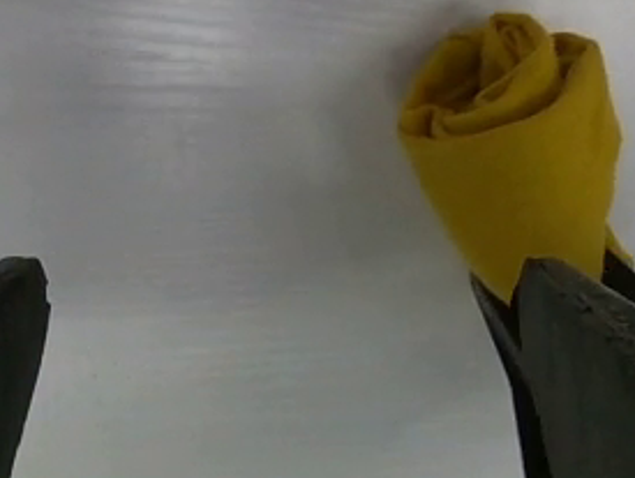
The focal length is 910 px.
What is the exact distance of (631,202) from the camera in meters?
0.263

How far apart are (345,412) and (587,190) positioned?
10.8cm

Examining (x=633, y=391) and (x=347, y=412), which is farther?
(x=347, y=412)

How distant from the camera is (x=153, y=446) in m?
0.250

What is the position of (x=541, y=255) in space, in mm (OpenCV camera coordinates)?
(50, 3, 201)

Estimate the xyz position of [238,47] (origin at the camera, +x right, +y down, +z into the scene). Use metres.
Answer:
(-0.017, -0.042, 0.195)

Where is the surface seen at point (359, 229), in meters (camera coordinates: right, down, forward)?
(0.011, -0.003, 0.234)

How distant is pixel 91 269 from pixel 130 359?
3.0 centimetres

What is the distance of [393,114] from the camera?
0.716ft

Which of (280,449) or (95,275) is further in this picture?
(280,449)

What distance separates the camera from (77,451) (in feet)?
0.794

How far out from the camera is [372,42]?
0.206 metres

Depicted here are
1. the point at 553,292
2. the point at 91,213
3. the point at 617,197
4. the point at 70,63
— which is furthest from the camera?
the point at 617,197

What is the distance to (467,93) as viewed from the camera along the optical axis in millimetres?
207

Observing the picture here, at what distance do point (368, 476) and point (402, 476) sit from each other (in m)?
0.013

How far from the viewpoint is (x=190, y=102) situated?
199 millimetres

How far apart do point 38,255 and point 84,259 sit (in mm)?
11

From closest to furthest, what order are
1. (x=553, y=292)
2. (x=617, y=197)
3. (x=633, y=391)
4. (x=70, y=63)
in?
1. (x=633, y=391)
2. (x=553, y=292)
3. (x=70, y=63)
4. (x=617, y=197)

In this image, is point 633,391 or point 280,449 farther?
point 280,449

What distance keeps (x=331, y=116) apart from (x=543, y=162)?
0.170 ft

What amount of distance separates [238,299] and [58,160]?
6.1 cm

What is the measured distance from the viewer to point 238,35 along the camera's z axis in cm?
19.4

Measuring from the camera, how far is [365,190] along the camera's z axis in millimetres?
228
